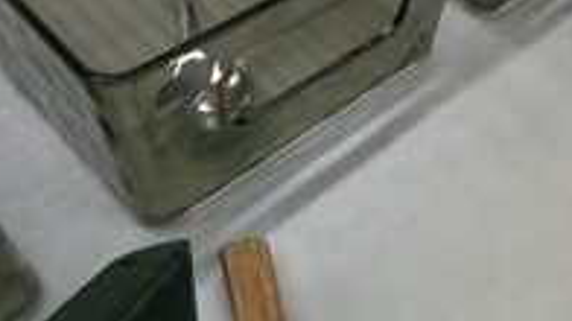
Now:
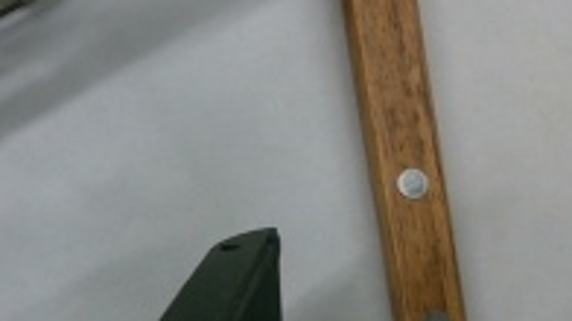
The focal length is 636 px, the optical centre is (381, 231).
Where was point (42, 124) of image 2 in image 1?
out of view
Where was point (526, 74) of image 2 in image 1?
out of view
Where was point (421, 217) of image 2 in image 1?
out of view
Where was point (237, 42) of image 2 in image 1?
out of view
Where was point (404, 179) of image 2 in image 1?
out of view
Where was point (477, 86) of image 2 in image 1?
out of view
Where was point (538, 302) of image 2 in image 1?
out of view
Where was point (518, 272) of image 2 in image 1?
out of view
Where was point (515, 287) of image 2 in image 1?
out of view
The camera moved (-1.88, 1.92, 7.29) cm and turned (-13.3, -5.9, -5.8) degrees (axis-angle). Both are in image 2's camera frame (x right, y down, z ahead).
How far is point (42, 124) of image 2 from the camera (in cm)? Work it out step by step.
Match in image 1: out of view, so can't triangulate
Depth: about 13.0 cm
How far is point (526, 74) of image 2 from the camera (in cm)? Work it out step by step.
Match in image 1: out of view, so can't triangulate
Depth: about 14.4 cm
